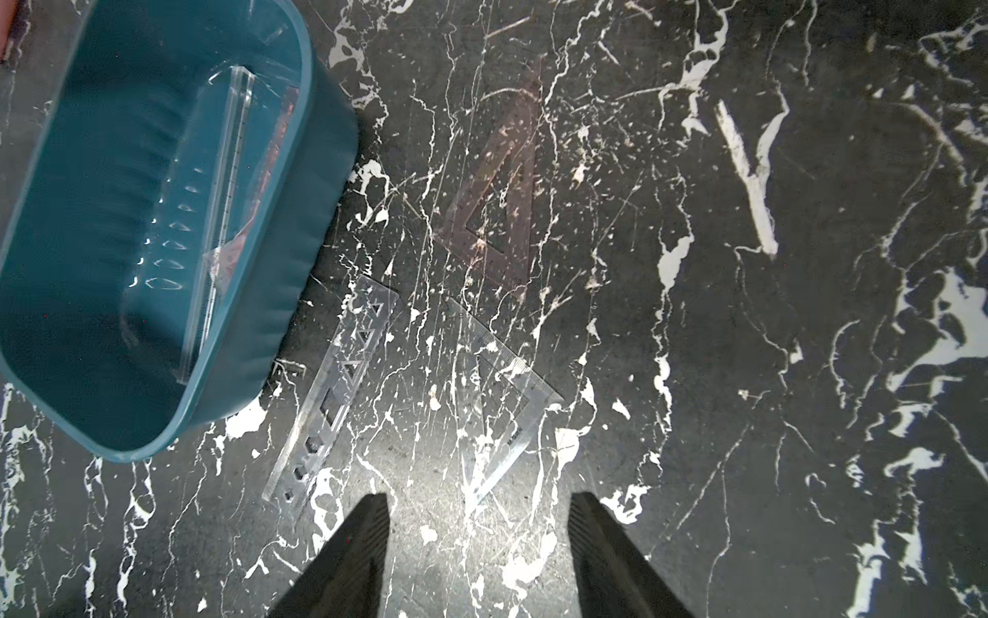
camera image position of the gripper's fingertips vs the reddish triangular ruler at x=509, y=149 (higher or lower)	lower
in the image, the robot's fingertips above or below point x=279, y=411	below
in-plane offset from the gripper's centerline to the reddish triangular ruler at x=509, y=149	12 millimetres right / 77 millimetres up
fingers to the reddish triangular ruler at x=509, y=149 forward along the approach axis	171 millimetres
